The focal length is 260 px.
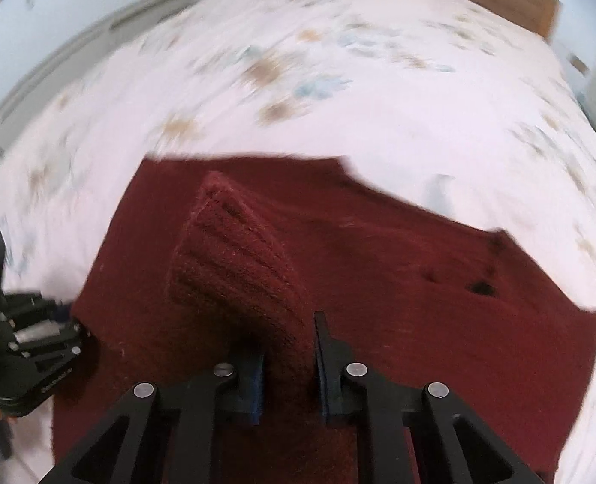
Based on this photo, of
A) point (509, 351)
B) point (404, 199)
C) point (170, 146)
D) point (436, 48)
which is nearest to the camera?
point (509, 351)

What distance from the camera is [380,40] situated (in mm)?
417

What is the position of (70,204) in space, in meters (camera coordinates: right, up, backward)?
(-0.272, 0.048, -0.230)

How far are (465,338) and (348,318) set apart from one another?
8.8cm

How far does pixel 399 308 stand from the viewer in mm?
158

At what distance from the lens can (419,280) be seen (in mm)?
166

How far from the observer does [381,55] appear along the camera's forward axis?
37.0 cm

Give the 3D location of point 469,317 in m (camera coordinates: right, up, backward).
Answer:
(0.122, -0.053, -0.154)

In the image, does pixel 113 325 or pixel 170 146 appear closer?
pixel 113 325

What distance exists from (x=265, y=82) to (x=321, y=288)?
0.29 m

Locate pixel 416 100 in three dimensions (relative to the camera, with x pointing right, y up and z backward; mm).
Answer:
(162, 193, -297)

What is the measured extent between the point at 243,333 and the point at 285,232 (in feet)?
0.33

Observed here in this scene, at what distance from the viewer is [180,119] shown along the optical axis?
27.9 cm

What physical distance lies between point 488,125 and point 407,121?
150 mm

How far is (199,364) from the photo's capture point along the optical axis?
0.12 metres

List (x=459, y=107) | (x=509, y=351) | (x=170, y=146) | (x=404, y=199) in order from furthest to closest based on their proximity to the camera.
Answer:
(x=459, y=107) → (x=170, y=146) → (x=404, y=199) → (x=509, y=351)

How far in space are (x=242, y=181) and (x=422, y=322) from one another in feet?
0.54

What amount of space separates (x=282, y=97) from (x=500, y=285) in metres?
0.30

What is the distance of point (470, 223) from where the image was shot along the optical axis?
20.6cm

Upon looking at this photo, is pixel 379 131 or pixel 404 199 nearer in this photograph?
pixel 404 199

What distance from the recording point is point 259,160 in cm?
20.8

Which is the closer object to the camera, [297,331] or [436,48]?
[297,331]

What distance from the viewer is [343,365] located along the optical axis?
0.252 ft
